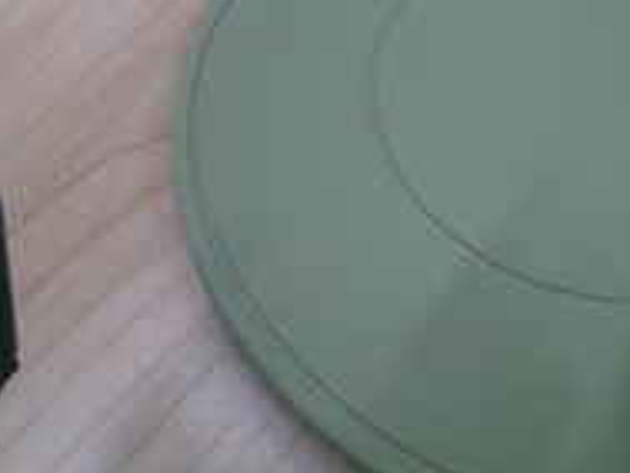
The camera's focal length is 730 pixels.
Query: what depth is point <425, 411> at
Give it in inches.
Result: 4.6 inches
Query: How far away from the viewer does point <468, 144> sit? Give it in inches.
Result: 5.4 inches
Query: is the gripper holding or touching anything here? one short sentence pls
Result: I can't see the gripper clearly gripping or touching anything in this view.
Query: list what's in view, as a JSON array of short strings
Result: ["round green plate-like object", "light wood-grain surface", "dark object at the left edge"]
Query: which is nearer, the point near <548, 171> or point <68, 24>
Result: The point near <548, 171>
Query: Which is further into the scene, point <21, 58> or point <331, 171>?
Result: Point <21, 58>
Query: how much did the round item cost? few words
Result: Can't tell from a photo.
